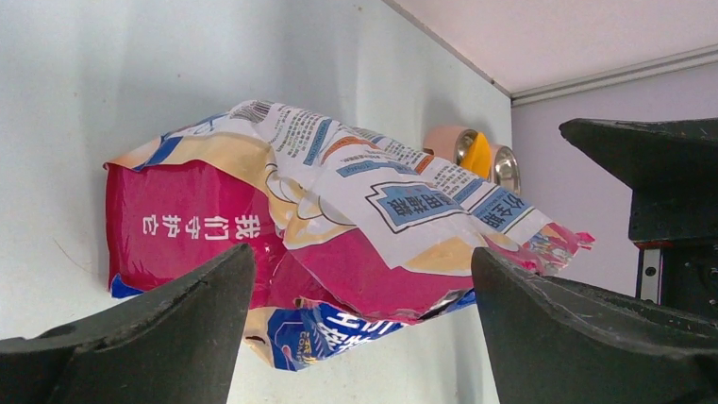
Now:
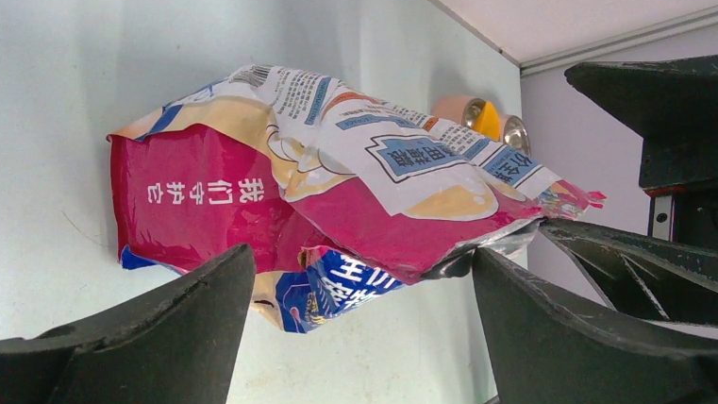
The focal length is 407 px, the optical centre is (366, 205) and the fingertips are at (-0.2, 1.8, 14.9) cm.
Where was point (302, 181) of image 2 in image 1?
[302, 229]
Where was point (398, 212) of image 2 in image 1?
[398, 265]
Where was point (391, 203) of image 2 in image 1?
[390, 255]
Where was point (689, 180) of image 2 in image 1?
[676, 237]
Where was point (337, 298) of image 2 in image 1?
[331, 343]
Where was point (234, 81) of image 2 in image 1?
[235, 117]
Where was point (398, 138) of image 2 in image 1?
[397, 185]
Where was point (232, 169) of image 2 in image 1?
[229, 206]
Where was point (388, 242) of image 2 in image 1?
[386, 296]
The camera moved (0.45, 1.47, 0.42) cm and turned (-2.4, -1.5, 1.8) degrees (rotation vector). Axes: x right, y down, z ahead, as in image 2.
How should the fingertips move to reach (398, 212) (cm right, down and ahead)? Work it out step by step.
In image 1: (398, 265)
Lens distortion: small
Corrected for the turn = (398, 265) rotated by (2.4, 1.5, -1.8) degrees = (410, 247)
Parallax in y = 247 - 212 = 35 px
Pixels from centre = 247 - 205 = 42 px
Depth = (focal length × move down - pixels from centre × move ahead) / parallax = (407 × 1.47 - 42 × 0.42) / 35 = (598.29 - 17.64) / 35 = 580.65 / 35 = 16.6 cm
Right of the camera = (x - centre x) × depth / focal length = (398 - 366) × 16.6 / 407 = 1.3 cm
Down from the camera = (y - centre y) × depth / focal length = (212 - 205) × 16.6 / 407 = 0.3 cm
From the fingertips = (right, down, depth) - fingertips = (1.3, 0.3, 16.6) - (-0.2, 1.8, 14.9) = (1.5, -1.5, 1.7) cm
Between the fingers? no
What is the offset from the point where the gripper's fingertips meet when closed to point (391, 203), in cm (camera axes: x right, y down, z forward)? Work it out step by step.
In image 1: (390, 255)
Lens distortion: small
Corrected for the turn = (390, 255) rotated by (2.4, 1.5, -1.8) degrees = (402, 237)
Parallax in y = 237 - 203 = 34 px
Pixels from centre = 237 - 205 = 32 px
Depth = (focal length × move down - pixels from centre × move ahead) / parallax = (407 × 1.47 - 32 × 0.42) / 34 = (598.29 - 13.44) / 34 = 584.85 / 34 = 17.2 cm
Right of the camera = (x - centre x) × depth / focal length = (391 - 366) × 17.2 / 407 = 1.1 cm
Down from the camera = (y - centre y) × depth / focal length = (203 - 205) × 17.2 / 407 = -0.1 cm
From the fingertips = (right, down, depth) - fingertips = (1.1, -0.1, 17.2) - (-0.2, 1.8, 14.9) = (1.3, -1.9, 2.3) cm
Between the fingers? no
